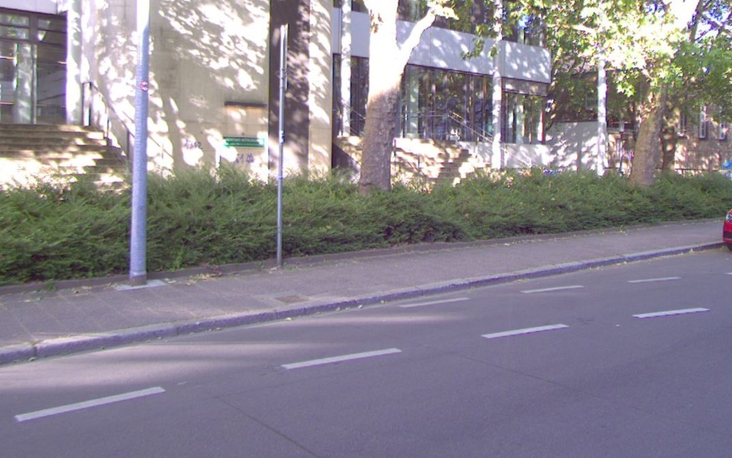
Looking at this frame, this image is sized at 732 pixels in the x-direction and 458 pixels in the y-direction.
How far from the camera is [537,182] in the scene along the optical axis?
15578 millimetres

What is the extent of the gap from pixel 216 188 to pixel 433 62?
20.0 m

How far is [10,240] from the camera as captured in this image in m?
7.47

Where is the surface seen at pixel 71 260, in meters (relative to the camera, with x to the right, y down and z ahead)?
(-3.39, 0.34, 7.87)

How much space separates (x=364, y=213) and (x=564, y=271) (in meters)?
3.19

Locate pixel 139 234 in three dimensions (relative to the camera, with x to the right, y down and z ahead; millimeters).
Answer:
(-2654, 55, 7996)

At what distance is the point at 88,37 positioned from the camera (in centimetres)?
1683

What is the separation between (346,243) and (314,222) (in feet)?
1.89

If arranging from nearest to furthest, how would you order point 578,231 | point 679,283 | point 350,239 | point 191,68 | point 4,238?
point 4,238 → point 679,283 → point 350,239 → point 578,231 → point 191,68

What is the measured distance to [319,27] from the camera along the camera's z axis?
63.0 feet

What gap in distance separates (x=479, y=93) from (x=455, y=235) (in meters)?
26.0

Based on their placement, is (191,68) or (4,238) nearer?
(4,238)

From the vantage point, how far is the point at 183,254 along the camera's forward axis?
8.77m

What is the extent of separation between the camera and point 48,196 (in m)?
9.11

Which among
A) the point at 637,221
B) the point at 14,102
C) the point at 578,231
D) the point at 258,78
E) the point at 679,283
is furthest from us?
the point at 14,102

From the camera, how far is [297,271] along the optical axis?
29.7 ft

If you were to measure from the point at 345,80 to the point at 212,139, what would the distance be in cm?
551

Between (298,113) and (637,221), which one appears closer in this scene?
(637,221)

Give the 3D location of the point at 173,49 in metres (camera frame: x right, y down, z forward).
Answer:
(-4.76, -4.28, 16.49)

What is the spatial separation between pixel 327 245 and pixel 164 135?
27.0 ft

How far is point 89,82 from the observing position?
16.2 metres

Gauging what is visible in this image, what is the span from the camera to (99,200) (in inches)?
362

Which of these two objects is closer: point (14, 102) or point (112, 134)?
point (112, 134)
